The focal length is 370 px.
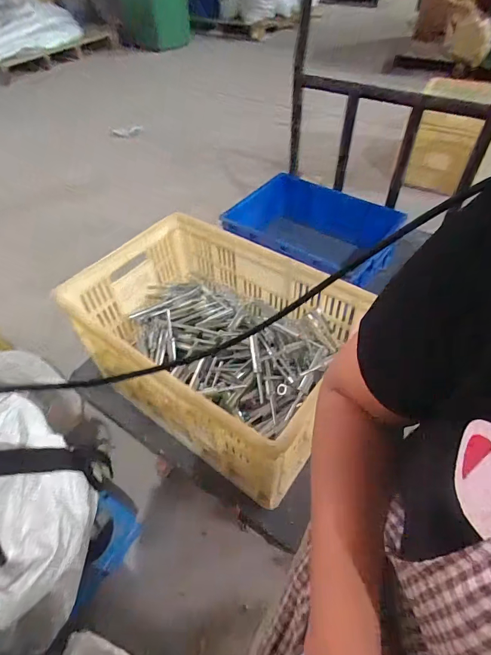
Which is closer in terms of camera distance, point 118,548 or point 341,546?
point 341,546

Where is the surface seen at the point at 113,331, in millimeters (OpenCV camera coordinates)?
(-269, 9, 749)

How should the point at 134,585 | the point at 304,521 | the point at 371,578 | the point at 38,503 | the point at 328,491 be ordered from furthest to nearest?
the point at 134,585 → the point at 304,521 → the point at 38,503 → the point at 328,491 → the point at 371,578

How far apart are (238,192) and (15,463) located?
1.544 meters

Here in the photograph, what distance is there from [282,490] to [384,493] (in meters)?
0.368

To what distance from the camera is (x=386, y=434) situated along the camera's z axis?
302 mm

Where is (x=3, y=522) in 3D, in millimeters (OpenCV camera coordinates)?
(-267, 215, 407)

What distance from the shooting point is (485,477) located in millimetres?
173

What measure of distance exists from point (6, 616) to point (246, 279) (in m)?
0.600

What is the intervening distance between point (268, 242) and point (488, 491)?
81.6 cm

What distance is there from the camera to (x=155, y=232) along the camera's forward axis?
736 millimetres

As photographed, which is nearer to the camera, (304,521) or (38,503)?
(38,503)

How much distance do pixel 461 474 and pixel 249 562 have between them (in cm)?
72.0

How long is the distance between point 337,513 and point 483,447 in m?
0.140

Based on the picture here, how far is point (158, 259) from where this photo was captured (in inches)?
30.49

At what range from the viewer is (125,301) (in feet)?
2.464

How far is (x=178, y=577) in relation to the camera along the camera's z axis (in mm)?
742

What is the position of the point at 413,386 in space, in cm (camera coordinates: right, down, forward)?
(13.8, 4.9, 30.3)

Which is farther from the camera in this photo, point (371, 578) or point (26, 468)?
point (26, 468)

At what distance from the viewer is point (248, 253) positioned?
2.317 feet

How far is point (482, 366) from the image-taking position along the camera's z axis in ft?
0.946

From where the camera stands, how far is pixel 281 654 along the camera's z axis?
0.323 metres

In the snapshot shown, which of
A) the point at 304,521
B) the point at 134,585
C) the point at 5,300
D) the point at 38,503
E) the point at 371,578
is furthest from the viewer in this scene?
the point at 5,300
